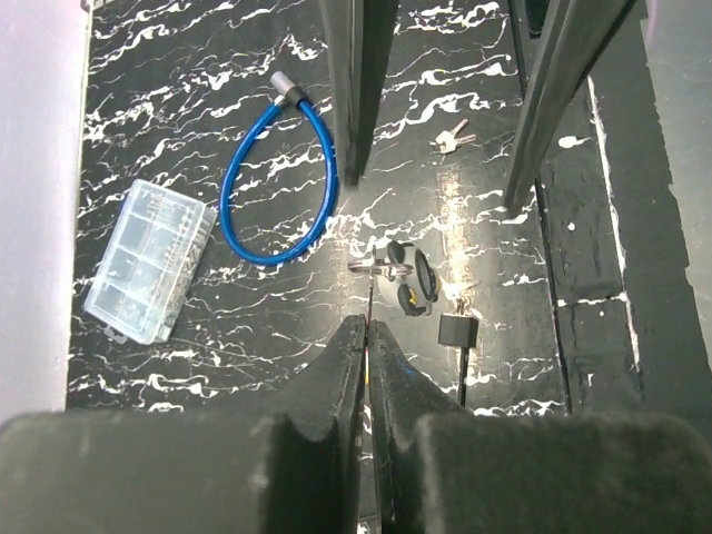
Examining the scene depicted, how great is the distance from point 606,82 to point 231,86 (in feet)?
1.622

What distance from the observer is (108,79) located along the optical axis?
32.53 inches

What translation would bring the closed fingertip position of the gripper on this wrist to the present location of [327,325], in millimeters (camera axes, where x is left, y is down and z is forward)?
(36, 49, 418)

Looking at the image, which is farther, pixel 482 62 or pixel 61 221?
pixel 61 221

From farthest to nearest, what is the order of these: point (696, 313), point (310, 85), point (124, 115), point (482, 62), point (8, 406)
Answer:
point (124, 115) → point (8, 406) → point (310, 85) → point (482, 62) → point (696, 313)

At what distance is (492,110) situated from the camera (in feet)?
1.740

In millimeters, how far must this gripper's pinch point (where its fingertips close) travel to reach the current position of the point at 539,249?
382

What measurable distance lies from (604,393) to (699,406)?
75mm

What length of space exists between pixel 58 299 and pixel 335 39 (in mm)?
807

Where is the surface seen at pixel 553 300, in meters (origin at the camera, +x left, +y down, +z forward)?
(-0.196, 0.034, 0.470)

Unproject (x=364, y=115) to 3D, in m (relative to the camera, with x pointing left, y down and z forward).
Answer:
(-0.002, -0.041, 0.130)

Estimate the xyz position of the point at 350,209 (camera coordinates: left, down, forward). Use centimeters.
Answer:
(0.5, -6.9, 58.3)

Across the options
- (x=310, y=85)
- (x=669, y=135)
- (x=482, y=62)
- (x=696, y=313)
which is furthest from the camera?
(x=310, y=85)

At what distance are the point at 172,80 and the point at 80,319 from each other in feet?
1.300

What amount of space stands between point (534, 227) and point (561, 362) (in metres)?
0.137

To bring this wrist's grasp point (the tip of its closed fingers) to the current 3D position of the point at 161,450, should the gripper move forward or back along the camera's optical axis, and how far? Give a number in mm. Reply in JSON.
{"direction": "back", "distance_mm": 117}

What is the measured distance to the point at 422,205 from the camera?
545 millimetres

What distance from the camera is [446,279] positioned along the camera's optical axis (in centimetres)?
51.7

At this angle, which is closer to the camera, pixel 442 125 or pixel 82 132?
pixel 442 125

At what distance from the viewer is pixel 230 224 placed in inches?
25.84

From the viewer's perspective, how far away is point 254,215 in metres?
0.643

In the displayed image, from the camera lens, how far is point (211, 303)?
25.42 inches

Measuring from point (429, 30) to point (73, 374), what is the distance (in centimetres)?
70.0

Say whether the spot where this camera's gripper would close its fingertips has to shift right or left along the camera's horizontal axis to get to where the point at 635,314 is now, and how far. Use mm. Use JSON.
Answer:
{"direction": "right", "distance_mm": 257}

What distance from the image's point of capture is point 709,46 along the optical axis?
449 millimetres

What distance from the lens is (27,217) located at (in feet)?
2.448

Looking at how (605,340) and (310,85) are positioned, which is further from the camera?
(310,85)
